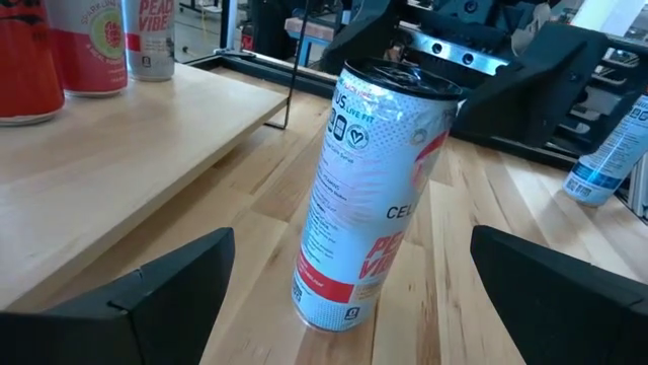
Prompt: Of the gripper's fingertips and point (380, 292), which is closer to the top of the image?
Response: The gripper's fingertips are closer to the top edge than point (380, 292).

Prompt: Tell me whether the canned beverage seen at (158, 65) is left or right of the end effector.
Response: Pretty sure it's left.

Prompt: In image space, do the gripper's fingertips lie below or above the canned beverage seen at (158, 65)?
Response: The gripper's fingertips appear below the canned beverage seen at (158, 65) in the shot.

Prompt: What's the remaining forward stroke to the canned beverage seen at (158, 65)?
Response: Around 287 millimeters to go.

